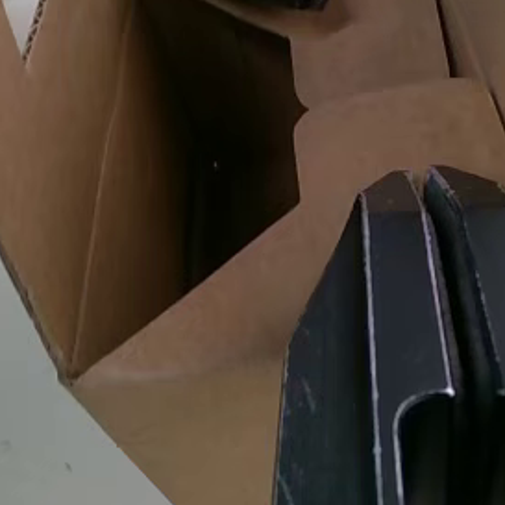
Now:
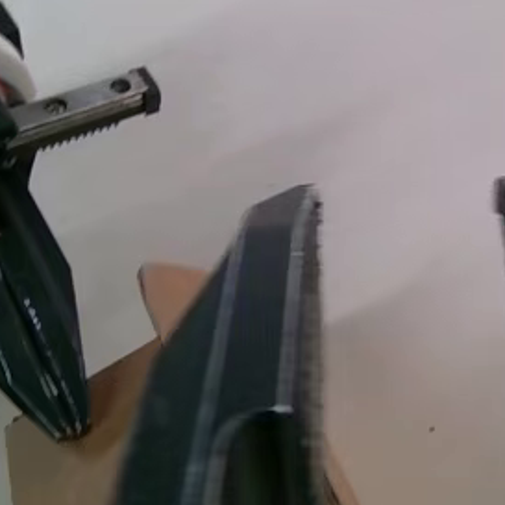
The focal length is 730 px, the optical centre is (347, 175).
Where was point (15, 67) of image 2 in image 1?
out of view
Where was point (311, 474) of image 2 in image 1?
on the gripper
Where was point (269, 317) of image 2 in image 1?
on the gripper
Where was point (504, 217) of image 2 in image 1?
on the gripper
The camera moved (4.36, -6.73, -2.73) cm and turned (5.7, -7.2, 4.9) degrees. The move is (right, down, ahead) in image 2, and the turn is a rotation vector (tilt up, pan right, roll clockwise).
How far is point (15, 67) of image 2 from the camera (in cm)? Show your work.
In image 1: out of view, so can't triangulate
Estimated depth ≈ 21.1 cm
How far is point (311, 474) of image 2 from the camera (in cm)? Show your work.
In image 1: it moves with the camera, so can't triangulate
Estimated depth ≈ 6.6 cm
